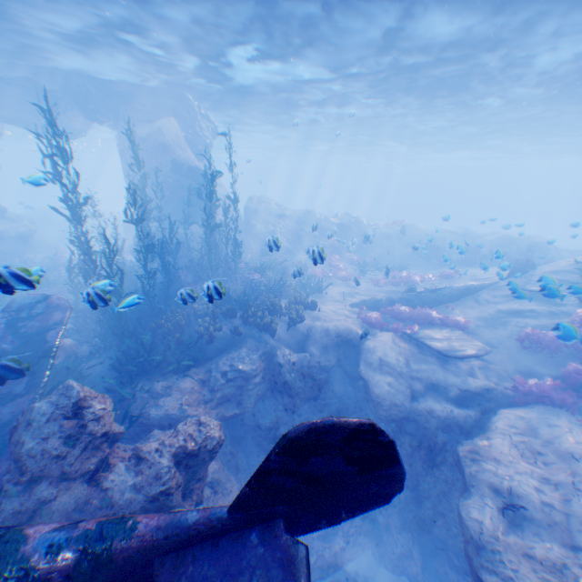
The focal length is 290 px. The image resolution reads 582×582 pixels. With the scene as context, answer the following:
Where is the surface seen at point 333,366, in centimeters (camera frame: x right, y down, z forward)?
(180, 319, 1236)

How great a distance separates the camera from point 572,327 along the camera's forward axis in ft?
22.7

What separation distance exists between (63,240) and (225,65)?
27.1m

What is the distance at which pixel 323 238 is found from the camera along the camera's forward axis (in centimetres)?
2575

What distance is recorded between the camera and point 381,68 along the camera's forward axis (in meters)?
16.8

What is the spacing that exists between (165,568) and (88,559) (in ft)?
2.75

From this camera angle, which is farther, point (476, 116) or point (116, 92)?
point (476, 116)

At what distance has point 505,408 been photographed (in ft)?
31.3

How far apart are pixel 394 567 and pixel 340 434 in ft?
41.4

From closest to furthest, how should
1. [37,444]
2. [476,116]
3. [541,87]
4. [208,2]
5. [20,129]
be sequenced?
[37,444] < [208,2] < [541,87] < [476,116] < [20,129]

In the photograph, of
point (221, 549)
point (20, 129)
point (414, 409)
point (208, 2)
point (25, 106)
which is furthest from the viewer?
point (20, 129)

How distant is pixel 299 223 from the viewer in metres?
26.8

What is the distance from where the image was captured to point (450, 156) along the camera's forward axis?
50.8 m

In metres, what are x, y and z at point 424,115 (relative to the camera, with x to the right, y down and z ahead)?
(11.82, -15.61, 25.81)

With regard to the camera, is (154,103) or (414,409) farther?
(154,103)

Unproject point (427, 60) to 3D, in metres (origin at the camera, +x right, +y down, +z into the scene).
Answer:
(7.32, -12.33, 15.57)

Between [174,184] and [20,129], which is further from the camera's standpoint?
[20,129]

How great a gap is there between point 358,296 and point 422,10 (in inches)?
513

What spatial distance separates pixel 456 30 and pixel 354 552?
71.3 ft

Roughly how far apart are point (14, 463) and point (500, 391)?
12922 millimetres

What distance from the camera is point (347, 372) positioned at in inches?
483

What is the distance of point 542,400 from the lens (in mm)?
9367

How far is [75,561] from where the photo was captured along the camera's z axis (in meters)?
3.08
